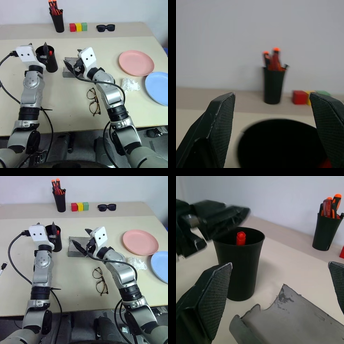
### Tell me: point (254, 313) or the red-capped marker located at (240, 238), which is nearer the camera?
the red-capped marker located at (240, 238)

### Does point (309, 259) appear deeper in the image than point (214, 282)? True or false?
true

### Estimate the distance between the camera and point (280, 302).
about 0.246 metres

### Point (257, 262) closer than 0.1 metres to the lens? True or false?
false

### Tell me the distance from the viewpoint to point (193, 243).
about 0.146 metres

### Find the real distance, not the image one, between the red-capped marker located at (240, 238) and point (309, 259).
about 0.297 metres

### Checking: how far is point (317, 310) from my camera right now?
about 0.230 metres

### I want to know how far point (214, 282) is from point (254, 313).
about 0.170 metres

